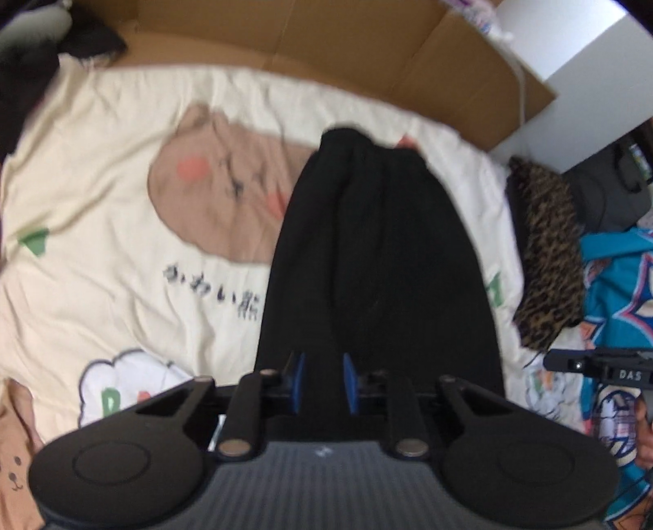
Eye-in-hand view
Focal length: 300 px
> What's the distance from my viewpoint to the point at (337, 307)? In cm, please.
Around 26.5 centimeters
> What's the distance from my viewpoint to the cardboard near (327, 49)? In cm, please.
Around 33.5 centimeters
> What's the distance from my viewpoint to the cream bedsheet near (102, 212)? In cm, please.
Around 26.8 centimeters
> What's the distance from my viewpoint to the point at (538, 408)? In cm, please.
Around 30.8 centimeters
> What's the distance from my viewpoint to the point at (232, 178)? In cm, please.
Around 28.0 centimeters
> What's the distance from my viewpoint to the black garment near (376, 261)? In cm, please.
Around 27.8 centimeters
